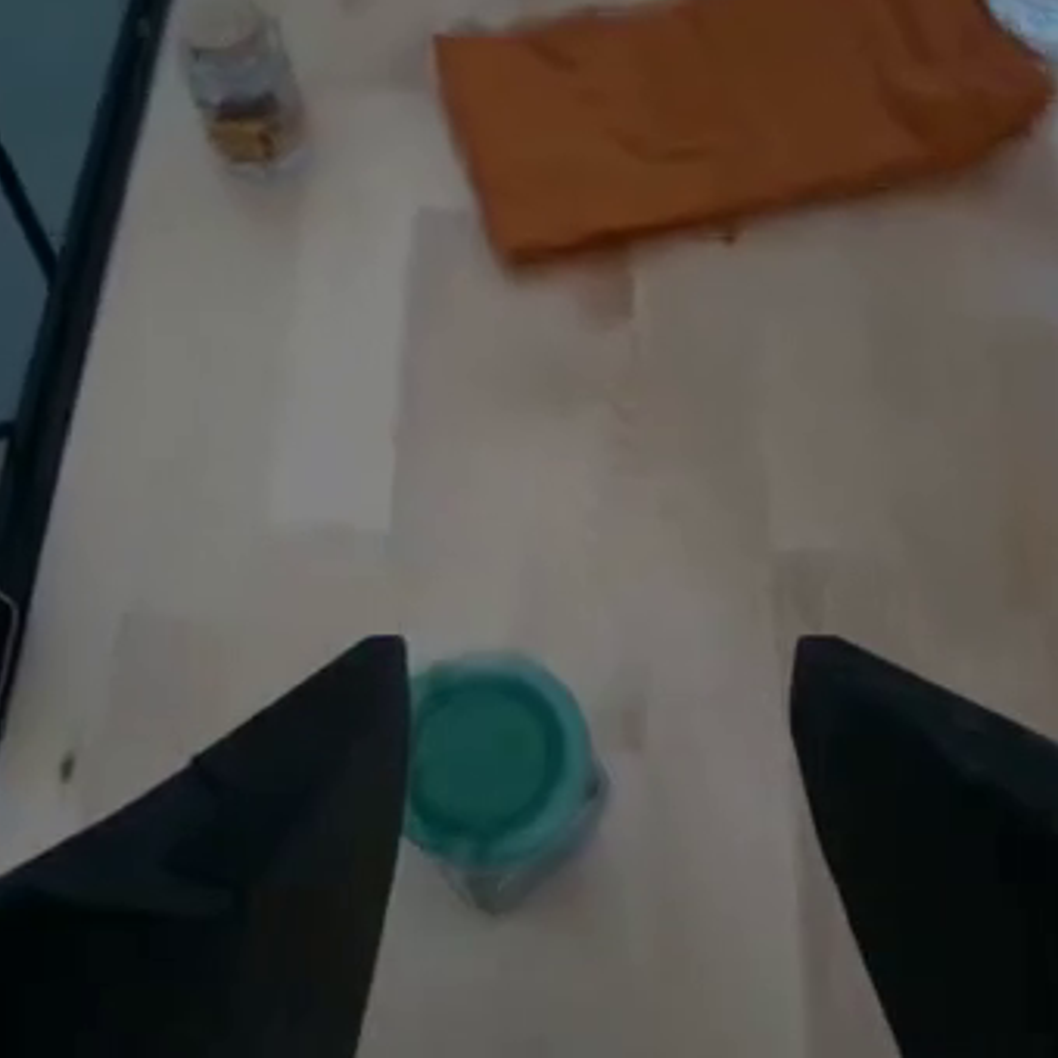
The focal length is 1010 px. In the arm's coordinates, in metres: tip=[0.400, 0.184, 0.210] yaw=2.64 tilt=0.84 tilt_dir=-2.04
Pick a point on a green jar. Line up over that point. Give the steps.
Green jar: at (499, 763)
Going straight down, the gripper lands at: (574, 892)
Gap right in the image ≈ -0.016 m
Gap up in the image ≈ 0.013 m
Image right, in the arm's axes = (cos(yaw), sin(yaw)) = (cos(2.64), sin(2.64)) = (-0.877, 0.481)
Image up, in the arm's axes = (-sin(yaw), cos(yaw)) = (-0.481, -0.877)
Move = gap right × image right + gap up × image up = -0.016 × (-0.877, 0.481) + 0.013 × (-0.481, -0.877) = (0.008, -0.019) m
Target = tip + move = (0.400, 0.184) + (0.008, -0.019) = (0.408, 0.165) m
Length of the move = √(0.008² + (-0.019)²) = 0.021 m
Lined up before moving (within 0.02 m)? 0.021 ≥ 0.02, so no
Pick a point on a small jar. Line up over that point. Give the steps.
Small jar: at (244, 79)
Going straight down, the gripper lands at: (574, 892)
Gap right in the image ≈ -0.114 m
Gap up in the image ≈ 0.277 m
Image right, in the arm's axes = (cos(yaw), sin(yaw)) = (cos(2.64), sin(2.64)) = (-0.877, 0.481)
Image up, in the arm's axes = (-sin(yaw), cos(yaw)) = (-0.481, -0.877)
Move = gap right × image right + gap up × image up = -0.114 × (-0.877, 0.481) + 0.277 × (-0.481, -0.877) = (-0.033, -0.298) m
Target = tip + move = (0.400, 0.184) + (-0.033, -0.298) = (0.367, -0.114) m
Length of the move = √((-0.033)² + (-0.298)²) = 0.300 m
Lined up before moving (within 0.02 m)? 0.300 ≥ 0.02, so no
